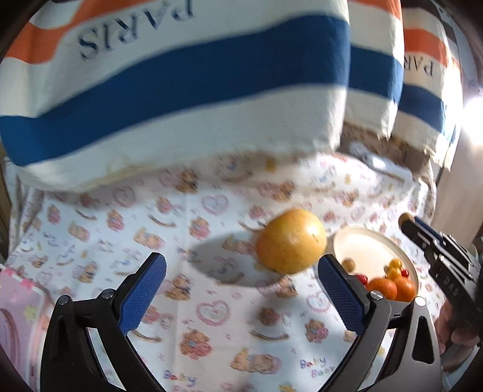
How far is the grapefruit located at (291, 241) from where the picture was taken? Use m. 0.191 m
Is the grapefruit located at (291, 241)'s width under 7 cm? no
